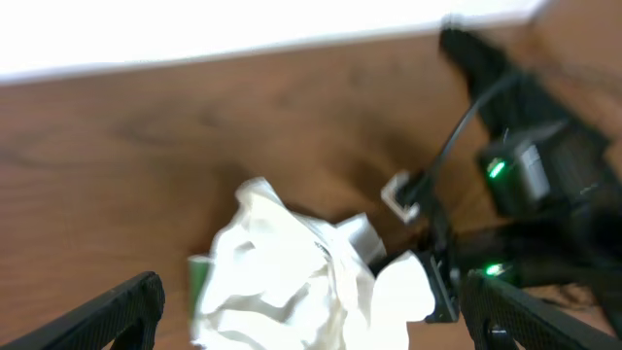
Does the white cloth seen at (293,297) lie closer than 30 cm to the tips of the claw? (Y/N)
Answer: Y
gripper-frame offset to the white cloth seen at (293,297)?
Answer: left 2.0 cm; down 17.4 cm; forward 15.7 cm
